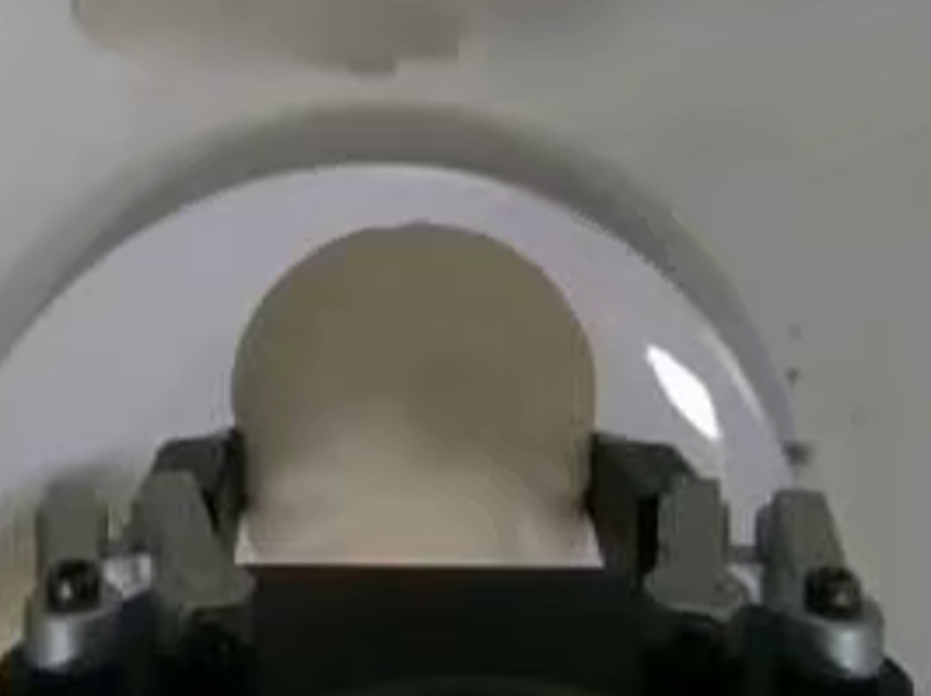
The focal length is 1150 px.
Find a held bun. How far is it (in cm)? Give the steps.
Position in the image: (414, 386)
Endpoints: (232, 395), (596, 395)
Span in the image = 596 − 232 = 364 px
Actual span ≈ 7.3 cm
Depth = focal length × actual span ÷ span in the image = 1150 × 7.3 ÷ 364 = 23.1 cm
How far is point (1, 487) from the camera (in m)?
0.385
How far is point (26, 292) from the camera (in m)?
0.410
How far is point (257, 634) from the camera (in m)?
0.150
